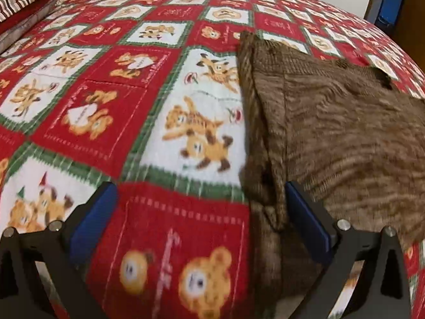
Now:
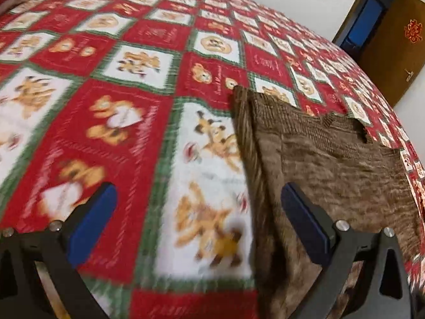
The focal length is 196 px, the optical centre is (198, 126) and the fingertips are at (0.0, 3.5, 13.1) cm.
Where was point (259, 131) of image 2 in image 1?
[257, 72]
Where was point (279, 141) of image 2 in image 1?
[280, 81]
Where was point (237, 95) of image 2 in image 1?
[242, 39]
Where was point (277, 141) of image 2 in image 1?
[278, 81]
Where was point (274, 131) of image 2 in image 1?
[275, 74]
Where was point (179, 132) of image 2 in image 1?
[183, 67]
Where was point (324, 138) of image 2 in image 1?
[337, 72]
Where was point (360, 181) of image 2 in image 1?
[381, 116]
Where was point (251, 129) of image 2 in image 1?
[250, 67]
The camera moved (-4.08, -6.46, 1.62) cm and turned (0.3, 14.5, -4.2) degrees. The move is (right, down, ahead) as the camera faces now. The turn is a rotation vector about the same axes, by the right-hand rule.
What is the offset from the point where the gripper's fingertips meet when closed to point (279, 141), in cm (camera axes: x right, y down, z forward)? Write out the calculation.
In image 1: (280, 81)
Lens distortion: too large to triangulate
Estimated depth ≈ 17.0 cm
Right of the camera ≈ 7.5 cm
Down from the camera ≈ 1.3 cm
Offset = (right, down, depth) − fingertips = (7.5, 1.3, 17.0) − (0.0, 3.5, 13.1) = (7.5, -2.2, 3.9) cm
Would closing now pinch that exact spot? no
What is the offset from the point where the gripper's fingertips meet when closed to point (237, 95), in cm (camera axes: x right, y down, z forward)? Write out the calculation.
In image 1: (242, 39)
Lens distortion: too large to triangulate
Estimated depth ≈ 20.6 cm
Right of the camera ≈ 4.3 cm
Down from the camera ≈ -3.4 cm
Offset = (right, down, depth) − fingertips = (4.3, -3.4, 20.6) − (0.0, 3.5, 13.1) = (4.3, -6.9, 7.5) cm
Would closing now pinch that exact spot? no
